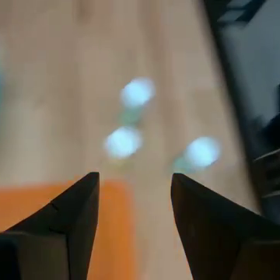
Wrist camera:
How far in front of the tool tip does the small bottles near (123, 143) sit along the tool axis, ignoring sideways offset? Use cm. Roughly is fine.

Estimated 12 centimeters.

